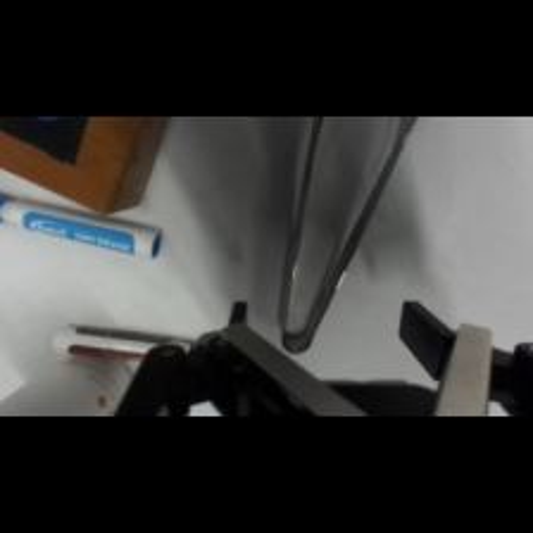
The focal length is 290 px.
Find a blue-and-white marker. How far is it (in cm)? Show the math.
Pixel: (113, 236)
Edge pixels: (76, 240), (82, 215)
Span in pixels = √((82 − 76)² + (240 − 215)²) = 26 px
Real span ≈ 1.6 cm
Distance = focal length × real span ÷ span in pixels = 290 × 1.6 ÷ 26 = 17.8 cm
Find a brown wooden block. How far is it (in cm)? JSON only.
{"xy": [115, 160], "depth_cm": 14.5}
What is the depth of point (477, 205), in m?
0.185
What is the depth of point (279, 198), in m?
0.186
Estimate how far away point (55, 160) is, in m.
0.146
